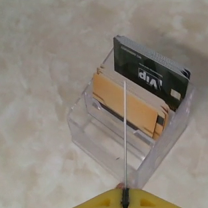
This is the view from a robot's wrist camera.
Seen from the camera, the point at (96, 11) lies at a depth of 412 millimetres.
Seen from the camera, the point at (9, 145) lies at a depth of 359 millimetres.
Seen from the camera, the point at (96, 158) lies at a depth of 312 millimetres.
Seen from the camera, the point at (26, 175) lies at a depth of 333 millimetres.
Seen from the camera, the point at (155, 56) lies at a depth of 250 millimetres.
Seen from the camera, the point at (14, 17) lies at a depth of 466 millimetres.
